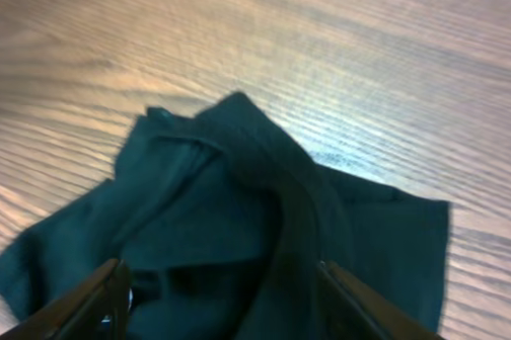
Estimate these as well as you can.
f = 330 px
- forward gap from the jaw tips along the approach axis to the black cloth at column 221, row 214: 9 centimetres
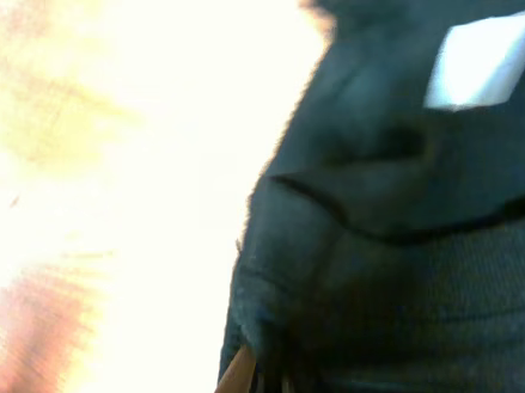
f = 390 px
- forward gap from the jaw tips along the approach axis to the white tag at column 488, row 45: 9 centimetres
